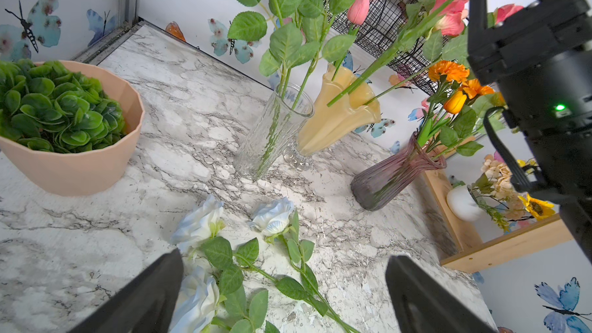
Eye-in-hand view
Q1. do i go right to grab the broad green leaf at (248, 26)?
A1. No

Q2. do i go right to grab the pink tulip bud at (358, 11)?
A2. Yes

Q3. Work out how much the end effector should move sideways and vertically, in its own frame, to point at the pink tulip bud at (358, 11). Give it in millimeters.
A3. The gripper should go 134 millimeters to the right and 100 millimeters up.

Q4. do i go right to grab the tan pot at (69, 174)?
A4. No

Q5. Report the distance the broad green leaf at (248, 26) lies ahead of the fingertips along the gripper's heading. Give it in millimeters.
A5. I'd say 243 millimeters.

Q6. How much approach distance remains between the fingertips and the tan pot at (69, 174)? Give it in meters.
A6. 0.146 meters ahead.

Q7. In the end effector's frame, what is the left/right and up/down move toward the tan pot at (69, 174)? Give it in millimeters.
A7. To center the tan pot at (69, 174) on the tool axis, the gripper moves 245 millimeters to the left and 59 millimeters down.

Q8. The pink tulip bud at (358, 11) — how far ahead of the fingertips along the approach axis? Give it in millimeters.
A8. I'd say 386 millimeters.

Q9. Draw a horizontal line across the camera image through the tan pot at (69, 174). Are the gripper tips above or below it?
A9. In the camera image, the gripper tips are below the tan pot at (69, 174).

